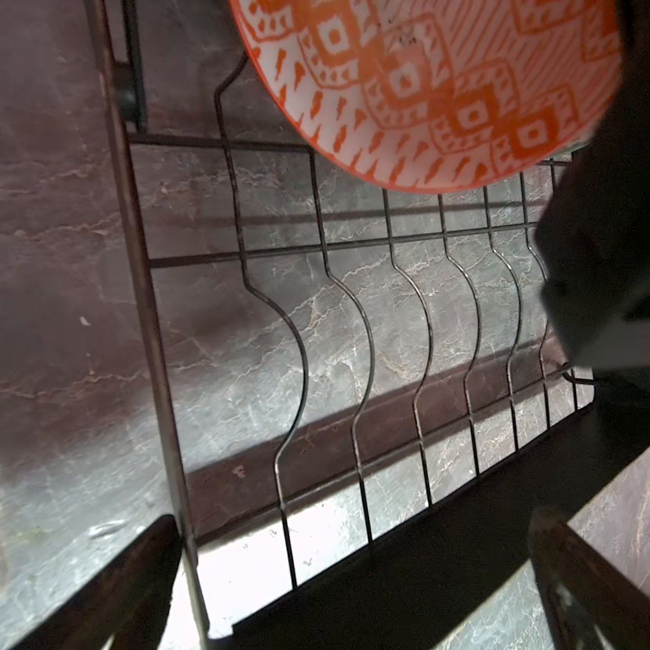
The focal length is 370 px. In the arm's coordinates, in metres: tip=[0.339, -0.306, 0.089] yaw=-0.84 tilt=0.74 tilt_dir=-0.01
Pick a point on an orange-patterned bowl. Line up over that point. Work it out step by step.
Orange-patterned bowl: pixel (436, 93)
Spot straight below the gripper: (257, 457)
Offset right in the picture ≈ 0.045 m
Offset up in the picture ≈ 0.133 m
Picture right, in the arm's axes = (cos(yaw), sin(yaw)) = (cos(-0.84), sin(-0.84)) = (0.667, -0.745)
Picture up, in the arm's axes = (-sin(yaw), cos(yaw)) = (0.745, 0.667)
Move = offset right × picture right + offset up × picture up = 0.045 × (0.667, -0.745) + 0.133 × (0.745, 0.667) = (0.129, 0.055) m
Target = tip + move = (0.339, -0.306) + (0.129, 0.055) = (0.468, -0.251) m
Length of the move = √(0.129² + 0.055²) = 0.140 m
Lined up before the move (within 0.02 m)? 0.140 ≥ 0.02, so no
